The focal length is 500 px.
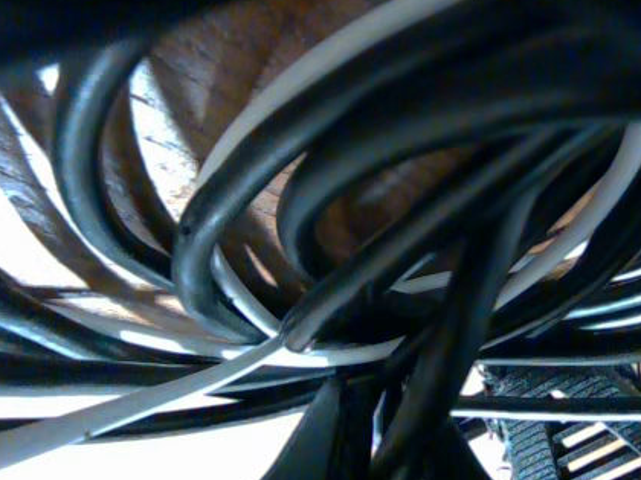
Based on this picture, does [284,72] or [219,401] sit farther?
[219,401]

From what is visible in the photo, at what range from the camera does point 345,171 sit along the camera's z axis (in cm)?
6.7

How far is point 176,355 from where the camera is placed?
0.342ft

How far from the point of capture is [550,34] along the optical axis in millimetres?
57

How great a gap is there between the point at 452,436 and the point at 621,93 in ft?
0.171

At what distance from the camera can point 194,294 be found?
8.5 centimetres

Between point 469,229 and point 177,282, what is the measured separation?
0.049m

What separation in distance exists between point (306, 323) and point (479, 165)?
0.045 metres

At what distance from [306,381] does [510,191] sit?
0.063 m

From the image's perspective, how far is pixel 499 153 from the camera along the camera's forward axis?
0.233 feet

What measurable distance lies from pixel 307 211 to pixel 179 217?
0.018 meters

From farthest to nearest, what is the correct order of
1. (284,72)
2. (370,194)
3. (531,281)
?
(531,281), (370,194), (284,72)

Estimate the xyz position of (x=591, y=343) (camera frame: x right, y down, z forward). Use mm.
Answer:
(60, 23, 104)

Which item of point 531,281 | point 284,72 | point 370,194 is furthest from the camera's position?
point 531,281

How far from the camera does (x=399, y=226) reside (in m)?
0.082

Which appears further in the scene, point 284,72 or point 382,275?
point 382,275

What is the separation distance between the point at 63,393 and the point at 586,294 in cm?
10.6

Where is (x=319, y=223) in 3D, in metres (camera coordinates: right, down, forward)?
(0.000, -0.003, 0.079)

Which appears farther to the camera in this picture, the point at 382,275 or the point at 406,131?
the point at 382,275

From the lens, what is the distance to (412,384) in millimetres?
85

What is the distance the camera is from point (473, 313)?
88 millimetres

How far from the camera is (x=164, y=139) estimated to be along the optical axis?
60 mm

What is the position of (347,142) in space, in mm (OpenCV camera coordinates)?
(4, -13, 64)
